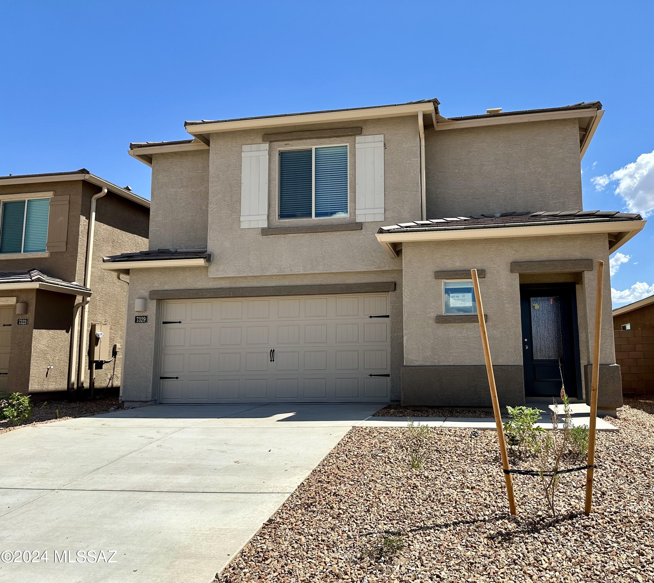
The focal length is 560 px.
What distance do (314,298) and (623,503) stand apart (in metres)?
7.70

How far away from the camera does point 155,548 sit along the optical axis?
4055mm

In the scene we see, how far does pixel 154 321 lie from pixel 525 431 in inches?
331

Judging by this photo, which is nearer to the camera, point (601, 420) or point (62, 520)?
point (62, 520)

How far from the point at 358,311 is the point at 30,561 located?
316 inches

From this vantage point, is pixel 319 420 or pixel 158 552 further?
pixel 319 420

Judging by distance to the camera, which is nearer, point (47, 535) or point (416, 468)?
point (47, 535)

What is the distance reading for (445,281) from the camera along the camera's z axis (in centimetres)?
967

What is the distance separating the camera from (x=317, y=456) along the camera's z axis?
619 centimetres

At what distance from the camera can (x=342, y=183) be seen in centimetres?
1143

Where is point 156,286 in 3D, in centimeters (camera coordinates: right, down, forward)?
(-368, -10, 1208)

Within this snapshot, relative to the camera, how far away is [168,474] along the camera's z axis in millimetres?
5855

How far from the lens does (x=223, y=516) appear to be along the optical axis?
181 inches

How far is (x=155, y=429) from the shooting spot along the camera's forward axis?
834cm

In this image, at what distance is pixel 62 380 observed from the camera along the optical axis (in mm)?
13555

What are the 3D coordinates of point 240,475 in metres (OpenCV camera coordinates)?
(-0.89, 1.88, 5.69)

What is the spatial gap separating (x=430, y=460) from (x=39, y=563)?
11.8ft

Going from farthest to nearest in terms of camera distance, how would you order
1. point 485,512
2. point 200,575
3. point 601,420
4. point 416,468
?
point 601,420, point 416,468, point 485,512, point 200,575

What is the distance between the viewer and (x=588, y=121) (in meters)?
11.6

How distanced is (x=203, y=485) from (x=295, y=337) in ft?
20.4

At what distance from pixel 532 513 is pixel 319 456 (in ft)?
8.19

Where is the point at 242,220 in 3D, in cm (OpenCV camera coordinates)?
(-176, -149, 1169)

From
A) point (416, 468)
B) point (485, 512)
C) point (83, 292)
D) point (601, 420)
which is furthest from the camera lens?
point (83, 292)
